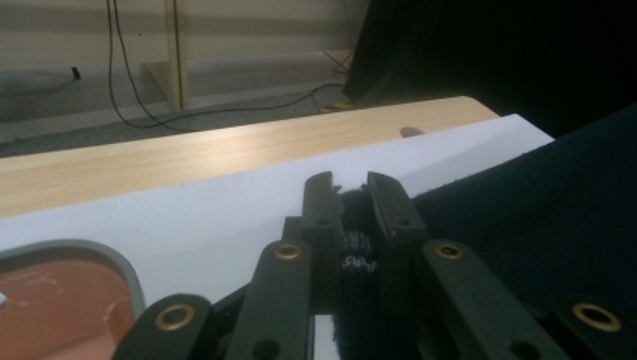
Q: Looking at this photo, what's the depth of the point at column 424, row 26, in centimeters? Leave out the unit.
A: 135.3
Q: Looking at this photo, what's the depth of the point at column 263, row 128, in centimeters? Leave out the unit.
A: 43.7
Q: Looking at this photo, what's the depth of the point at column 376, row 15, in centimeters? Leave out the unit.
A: 135.0
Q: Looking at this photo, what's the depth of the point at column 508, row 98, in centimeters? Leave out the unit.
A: 120.1
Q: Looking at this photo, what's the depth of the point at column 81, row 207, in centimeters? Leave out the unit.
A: 26.7
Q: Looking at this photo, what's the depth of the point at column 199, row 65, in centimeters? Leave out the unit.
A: 180.3
